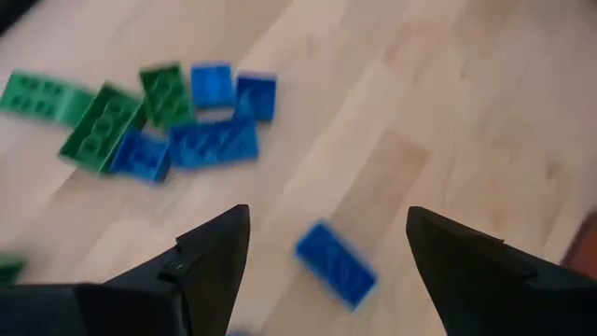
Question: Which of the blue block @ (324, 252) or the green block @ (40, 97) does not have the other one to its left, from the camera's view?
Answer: The green block.

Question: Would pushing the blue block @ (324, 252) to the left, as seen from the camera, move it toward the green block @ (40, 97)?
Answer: Yes.

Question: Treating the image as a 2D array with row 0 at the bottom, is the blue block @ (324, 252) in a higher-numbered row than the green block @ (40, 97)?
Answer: No.

